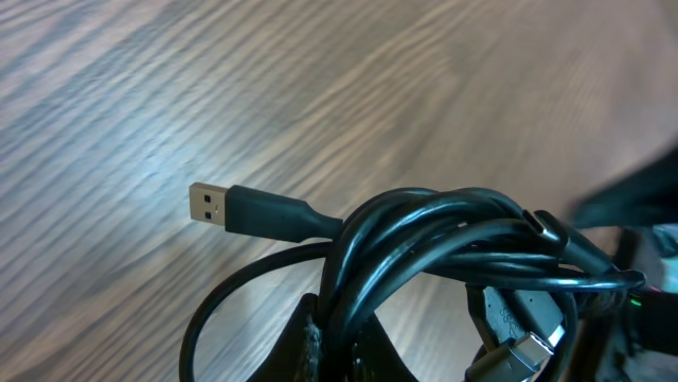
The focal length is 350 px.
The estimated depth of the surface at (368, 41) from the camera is 27.9 cm.
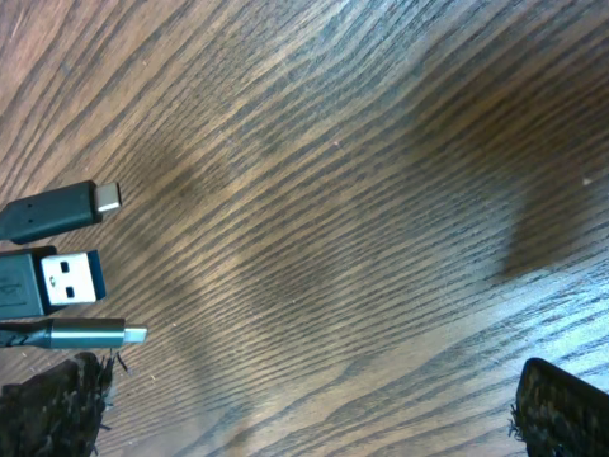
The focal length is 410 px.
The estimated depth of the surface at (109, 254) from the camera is 17.6 cm.
